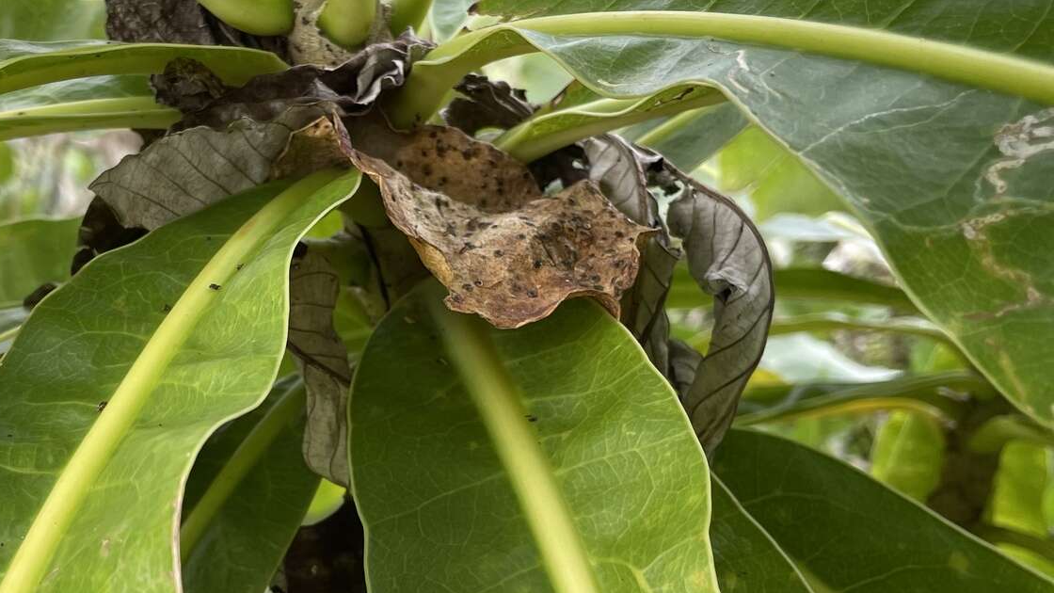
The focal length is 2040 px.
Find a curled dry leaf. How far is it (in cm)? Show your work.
Position in the image: (492, 221)
Edges: (307, 129), (627, 287)
Size in pixels = sqrt((627 - 307)^2 + (287 - 129)^2) = 357 px
Actual size: about 7.5 cm
Depth = focal length * actual size / size in pixels = 2040 * 7.5 / 357 = 42.9 cm
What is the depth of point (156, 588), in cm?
36.5
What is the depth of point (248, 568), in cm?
49.3
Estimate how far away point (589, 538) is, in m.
0.407
